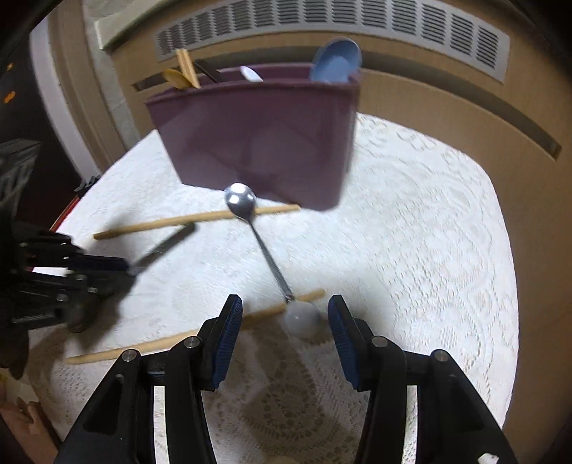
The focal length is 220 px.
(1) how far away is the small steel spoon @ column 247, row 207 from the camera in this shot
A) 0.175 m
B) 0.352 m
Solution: A
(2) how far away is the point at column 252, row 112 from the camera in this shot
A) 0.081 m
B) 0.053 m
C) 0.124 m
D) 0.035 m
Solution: C
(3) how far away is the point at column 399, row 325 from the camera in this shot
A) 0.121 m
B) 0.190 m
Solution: A
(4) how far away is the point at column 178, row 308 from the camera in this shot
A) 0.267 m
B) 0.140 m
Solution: B
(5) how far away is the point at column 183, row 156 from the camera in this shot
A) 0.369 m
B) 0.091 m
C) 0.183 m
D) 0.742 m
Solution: C
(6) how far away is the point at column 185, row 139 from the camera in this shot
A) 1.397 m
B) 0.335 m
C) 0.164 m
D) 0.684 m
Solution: C
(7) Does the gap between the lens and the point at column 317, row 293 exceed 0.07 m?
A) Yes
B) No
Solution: A
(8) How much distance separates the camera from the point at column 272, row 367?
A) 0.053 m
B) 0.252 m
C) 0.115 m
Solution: C
